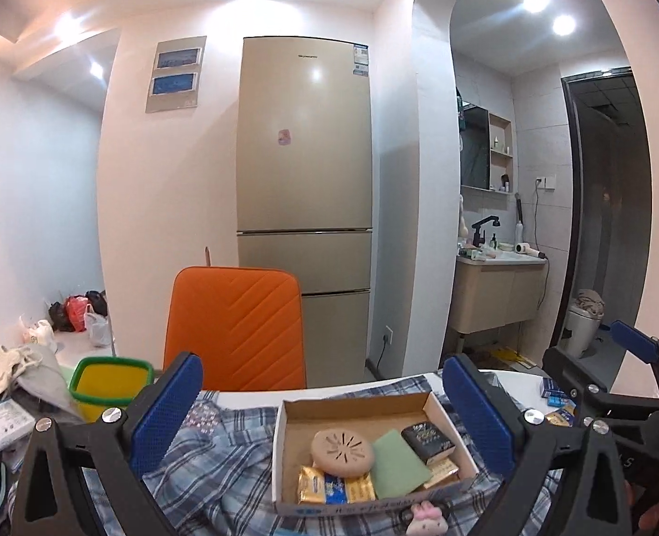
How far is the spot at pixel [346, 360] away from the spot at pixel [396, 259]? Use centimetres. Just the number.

58.6

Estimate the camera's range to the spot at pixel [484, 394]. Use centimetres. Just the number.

7.7

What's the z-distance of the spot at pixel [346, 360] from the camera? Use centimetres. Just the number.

121.6

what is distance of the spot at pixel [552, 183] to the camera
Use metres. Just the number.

1.516

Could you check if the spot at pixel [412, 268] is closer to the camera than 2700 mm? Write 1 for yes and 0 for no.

1

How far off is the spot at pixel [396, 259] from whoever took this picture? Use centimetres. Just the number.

146.7

